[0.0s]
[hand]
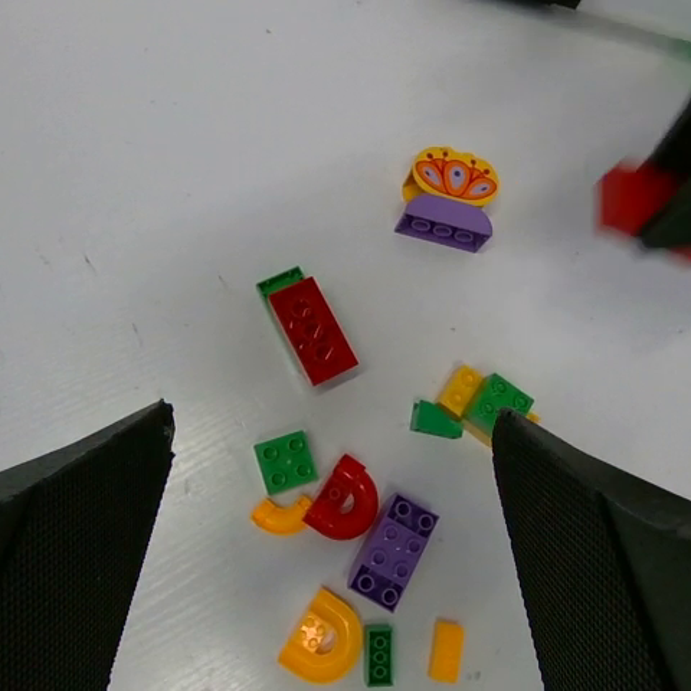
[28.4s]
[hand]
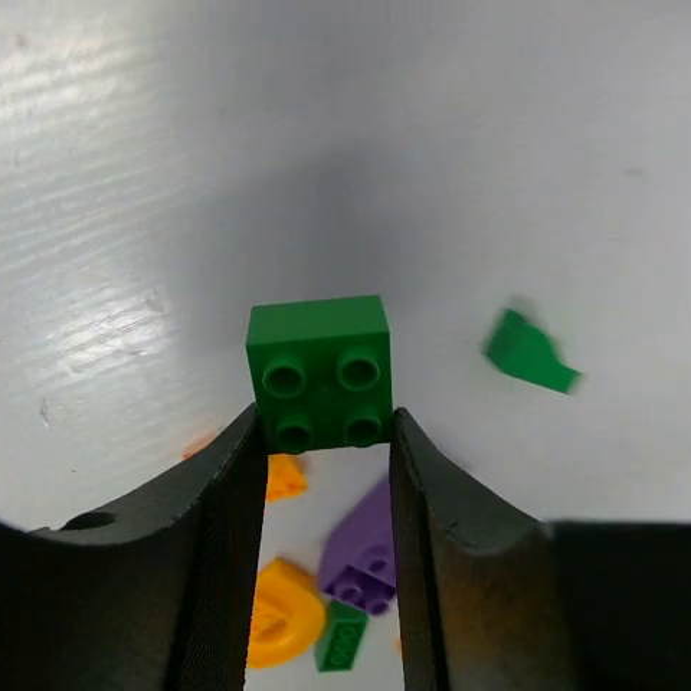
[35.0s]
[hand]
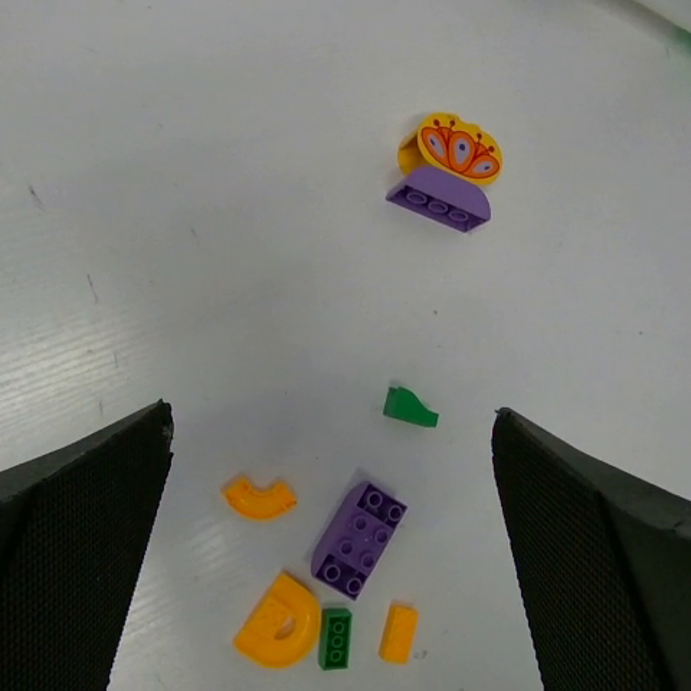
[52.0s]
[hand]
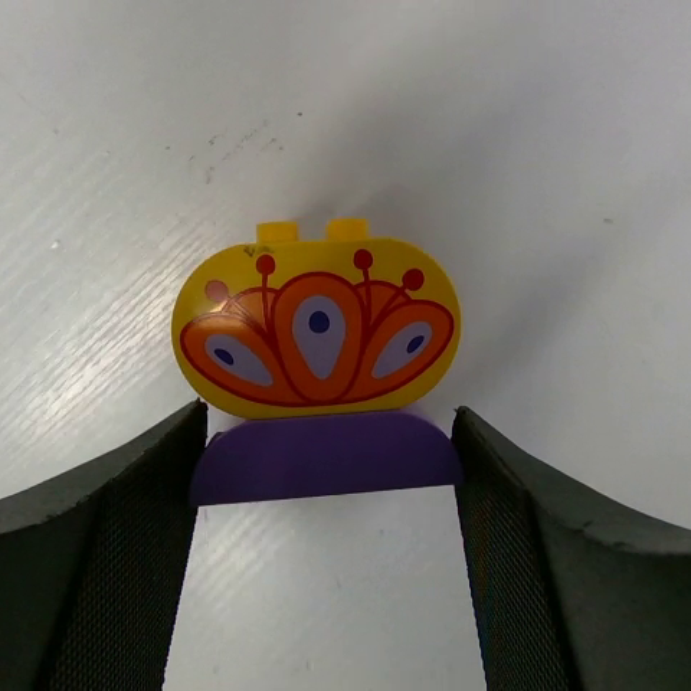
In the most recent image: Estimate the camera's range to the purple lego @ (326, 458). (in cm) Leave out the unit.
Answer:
12.2
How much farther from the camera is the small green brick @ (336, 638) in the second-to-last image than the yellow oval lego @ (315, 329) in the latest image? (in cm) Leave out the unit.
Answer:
21.6
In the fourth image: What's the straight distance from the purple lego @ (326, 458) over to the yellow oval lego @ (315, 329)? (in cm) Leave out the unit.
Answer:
2.8
